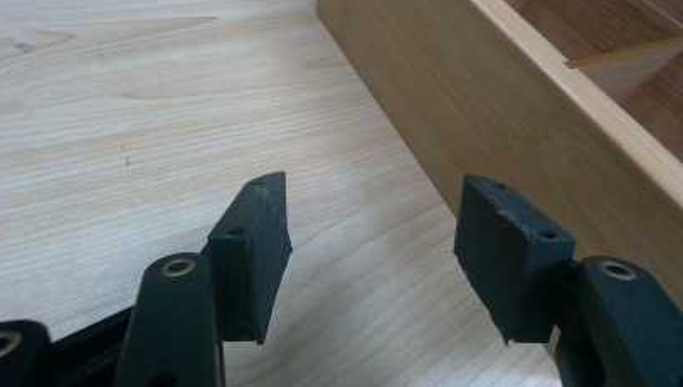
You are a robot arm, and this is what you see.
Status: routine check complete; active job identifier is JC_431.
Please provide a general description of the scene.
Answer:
Two dark gripper fingers extend over a pale surface with a wood-grain pattern. A wooden box with internal dividers stands towards the right, and the surface between the fingers is empty.
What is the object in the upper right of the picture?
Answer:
It is an open wooden box with divided compartments.
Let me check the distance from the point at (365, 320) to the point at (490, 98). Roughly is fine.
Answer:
9cm
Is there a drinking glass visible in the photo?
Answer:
No, there is not.
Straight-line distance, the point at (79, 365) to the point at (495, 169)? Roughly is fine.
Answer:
13cm
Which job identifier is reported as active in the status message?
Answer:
JC_431
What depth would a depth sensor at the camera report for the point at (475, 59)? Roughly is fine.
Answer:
13cm
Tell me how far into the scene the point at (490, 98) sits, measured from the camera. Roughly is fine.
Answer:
13cm
